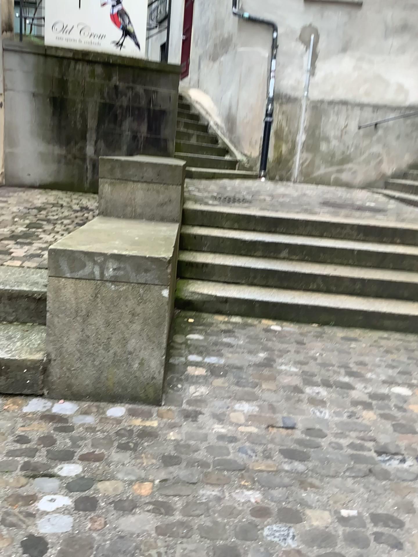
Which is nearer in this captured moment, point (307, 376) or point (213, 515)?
point (213, 515)

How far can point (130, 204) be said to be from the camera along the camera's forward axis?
9.05 feet

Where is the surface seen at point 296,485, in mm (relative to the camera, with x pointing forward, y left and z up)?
(1569, -298, -722)

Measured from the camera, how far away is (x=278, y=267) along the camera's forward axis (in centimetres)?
350

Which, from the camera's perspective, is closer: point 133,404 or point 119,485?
point 119,485

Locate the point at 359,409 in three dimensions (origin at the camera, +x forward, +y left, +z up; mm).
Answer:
(2094, -683, -619)

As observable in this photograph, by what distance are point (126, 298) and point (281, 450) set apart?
2.78 ft

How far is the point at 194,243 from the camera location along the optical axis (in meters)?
3.66

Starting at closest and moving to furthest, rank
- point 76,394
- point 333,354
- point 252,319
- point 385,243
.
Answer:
point 76,394 < point 333,354 < point 252,319 < point 385,243

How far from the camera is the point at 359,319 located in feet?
10.4

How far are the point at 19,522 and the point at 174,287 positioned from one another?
2079 millimetres

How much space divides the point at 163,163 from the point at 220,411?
1522mm

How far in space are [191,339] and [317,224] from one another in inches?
70.6

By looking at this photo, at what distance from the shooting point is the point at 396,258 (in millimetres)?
3633

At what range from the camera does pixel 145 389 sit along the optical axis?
78.5 inches

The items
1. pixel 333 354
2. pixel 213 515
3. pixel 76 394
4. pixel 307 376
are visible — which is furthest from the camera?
pixel 333 354

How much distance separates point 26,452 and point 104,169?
1710 millimetres

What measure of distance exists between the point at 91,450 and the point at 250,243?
7.67ft

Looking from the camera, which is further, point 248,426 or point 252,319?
point 252,319

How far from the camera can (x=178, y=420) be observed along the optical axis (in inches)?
74.6

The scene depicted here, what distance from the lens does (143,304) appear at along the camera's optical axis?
1.91 m

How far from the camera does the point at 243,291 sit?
3.30 meters

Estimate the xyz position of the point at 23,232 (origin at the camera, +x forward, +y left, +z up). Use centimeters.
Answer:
(322, 128, 28)
